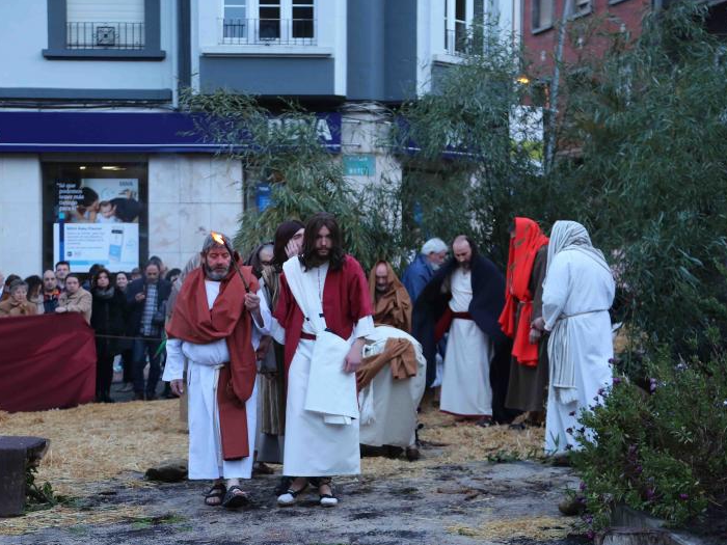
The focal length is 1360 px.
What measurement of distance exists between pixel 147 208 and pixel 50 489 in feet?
41.3

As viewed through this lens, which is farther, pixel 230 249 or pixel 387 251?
pixel 387 251

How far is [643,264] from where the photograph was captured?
12797 millimetres

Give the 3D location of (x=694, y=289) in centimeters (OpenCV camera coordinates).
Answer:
(297, 15, 1220)

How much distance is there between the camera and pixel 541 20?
33576mm

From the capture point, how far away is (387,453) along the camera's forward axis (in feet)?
37.4

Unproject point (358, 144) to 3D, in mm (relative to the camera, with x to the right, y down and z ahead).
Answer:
(-66, -1807, 19203)

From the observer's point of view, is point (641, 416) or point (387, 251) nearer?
point (641, 416)

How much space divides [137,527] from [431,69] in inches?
479

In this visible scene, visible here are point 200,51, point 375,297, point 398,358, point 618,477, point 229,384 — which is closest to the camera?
point 618,477

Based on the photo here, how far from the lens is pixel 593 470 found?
7371mm

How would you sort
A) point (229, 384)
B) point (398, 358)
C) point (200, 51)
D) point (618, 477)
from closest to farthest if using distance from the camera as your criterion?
point (618, 477) → point (229, 384) → point (398, 358) → point (200, 51)

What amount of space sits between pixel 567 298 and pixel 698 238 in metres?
2.83

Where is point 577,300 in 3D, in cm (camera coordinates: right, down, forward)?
(165, 22, 1047)

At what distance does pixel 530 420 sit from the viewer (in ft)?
44.9

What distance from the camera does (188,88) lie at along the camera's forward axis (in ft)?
57.3

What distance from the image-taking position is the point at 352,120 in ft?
67.4

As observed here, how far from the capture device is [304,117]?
1623 cm

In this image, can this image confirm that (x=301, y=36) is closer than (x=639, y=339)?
No

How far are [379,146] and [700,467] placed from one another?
9.53m

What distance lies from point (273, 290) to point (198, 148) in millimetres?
11460

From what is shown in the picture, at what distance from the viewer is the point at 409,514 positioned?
859 centimetres

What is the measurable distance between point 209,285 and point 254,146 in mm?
6966
